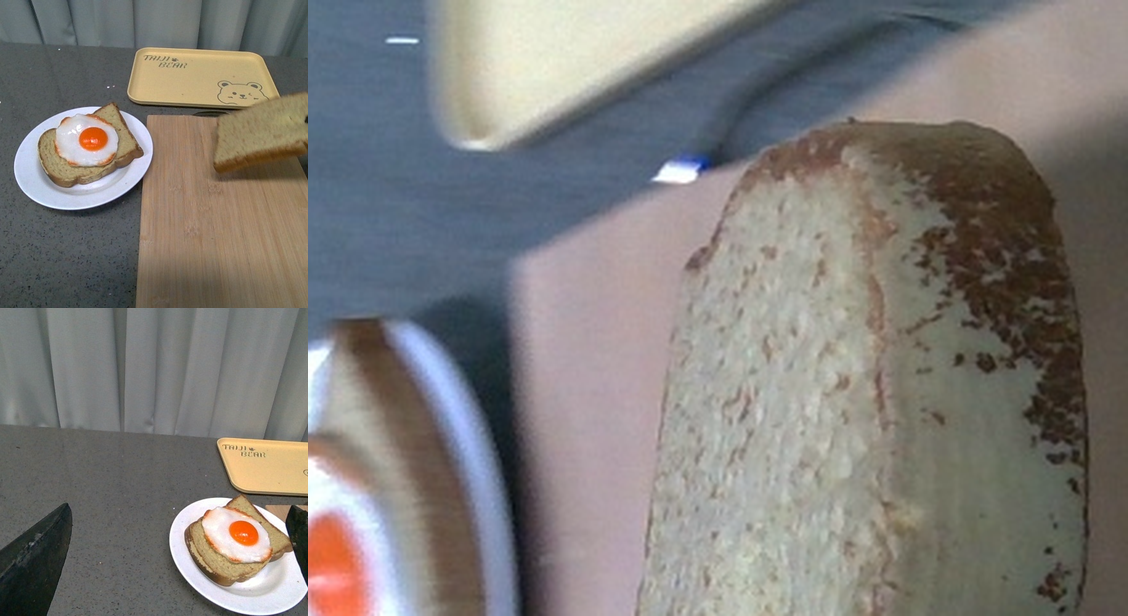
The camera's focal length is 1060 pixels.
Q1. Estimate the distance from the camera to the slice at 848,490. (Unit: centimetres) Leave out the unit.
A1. 8.3

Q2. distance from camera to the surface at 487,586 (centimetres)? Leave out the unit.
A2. 29.7

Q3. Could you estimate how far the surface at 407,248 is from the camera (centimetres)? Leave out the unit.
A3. 42.1

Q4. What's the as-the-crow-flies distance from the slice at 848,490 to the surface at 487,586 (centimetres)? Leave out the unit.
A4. 23.6

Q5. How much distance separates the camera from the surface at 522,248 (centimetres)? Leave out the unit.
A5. 35.2

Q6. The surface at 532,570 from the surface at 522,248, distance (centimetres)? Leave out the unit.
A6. 10.6

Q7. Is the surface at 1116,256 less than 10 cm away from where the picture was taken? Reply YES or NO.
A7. NO

